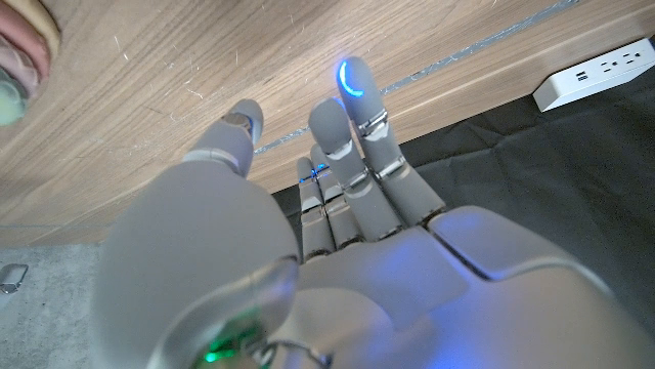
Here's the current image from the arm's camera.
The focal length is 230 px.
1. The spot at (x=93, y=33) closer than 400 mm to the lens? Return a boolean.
True
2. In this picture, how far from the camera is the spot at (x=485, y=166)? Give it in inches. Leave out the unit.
19.9
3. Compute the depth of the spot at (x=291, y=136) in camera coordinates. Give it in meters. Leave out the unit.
0.416
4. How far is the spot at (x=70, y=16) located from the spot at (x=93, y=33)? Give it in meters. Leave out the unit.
0.015
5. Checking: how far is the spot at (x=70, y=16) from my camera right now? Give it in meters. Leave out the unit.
0.169
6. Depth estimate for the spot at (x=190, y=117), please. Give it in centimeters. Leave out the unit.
30.2
